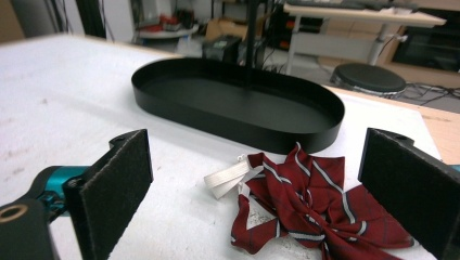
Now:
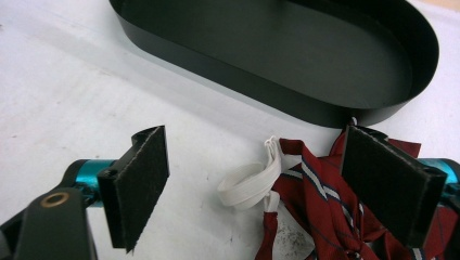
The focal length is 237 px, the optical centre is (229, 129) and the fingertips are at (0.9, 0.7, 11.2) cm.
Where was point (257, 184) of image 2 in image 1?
[231, 172]
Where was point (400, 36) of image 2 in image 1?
[325, 105]
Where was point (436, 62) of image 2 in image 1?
[343, 111]
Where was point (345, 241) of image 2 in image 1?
[298, 207]
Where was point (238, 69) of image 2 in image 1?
[218, 115]
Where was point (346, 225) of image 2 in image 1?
[298, 199]
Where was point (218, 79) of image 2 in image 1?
[204, 128]
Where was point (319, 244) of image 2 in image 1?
[279, 209]
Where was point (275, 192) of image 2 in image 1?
[246, 185]
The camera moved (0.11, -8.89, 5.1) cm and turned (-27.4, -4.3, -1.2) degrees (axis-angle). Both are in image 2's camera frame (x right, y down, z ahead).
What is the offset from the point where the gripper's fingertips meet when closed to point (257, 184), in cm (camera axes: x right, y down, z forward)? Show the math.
In image 1: (231, 172)
Lens distortion: small
Without the rotation = (231, 172) rotated by (27.4, 4.3, 1.2) degrees = (250, 56)
Disparity in y = 56 - 184 = -128 px
Pixels from centre = 56 - 129 = -73 px
Depth = (focal length * move down - pixels from centre * move ahead) / disparity = (237 * (-8.89) - (-73) * 5.1) / (-128) = (-2106.93 - (-372.3)) / (-128) = -1734.63 / (-128) = 13.6 cm
Right of the camera = (x - centre x) * depth / focal length = (257 - 229) * 13.6 / 237 = 1.6 cm
Down from the camera = (y - centre y) * depth / focal length = (184 - 129) * 13.6 / 237 = 3.2 cm
From the fingertips = (right, down, depth) - fingertips = (1.6, 3.2, 13.6) - (0.9, 0.7, 11.2) = (0.7, 2.5, 2.4) cm
Would the fingertips close on that exact spot? no
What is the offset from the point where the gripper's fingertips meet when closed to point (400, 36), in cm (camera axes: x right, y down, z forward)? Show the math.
In image 1: (325, 105)
Lens distortion: small
Without the rotation = (325, 105) rotated by (27.4, 4.3, 1.2) degrees = (370, -27)
Disparity in y = -27 - 36 = -63 px
Pixels from centre = -27 - 129 = -156 px
Depth = (focal length * move down - pixels from centre * move ahead) / disparity = (237 * (-8.89) - (-156) * 5.1) / (-63) = (-2106.93 - (-795.6)) / (-63) = -1311.33 / (-63) = 20.8 cm
Right of the camera ≈ 15.2 cm
Down from the camera ≈ -8.3 cm
From the fingertips = (right, down, depth) - fingertips = (15.2, -8.3, 20.8) - (0.9, 0.7, 11.2) = (14.3, -9.0, 9.6) cm
Would the fingertips close on that exact spot? no
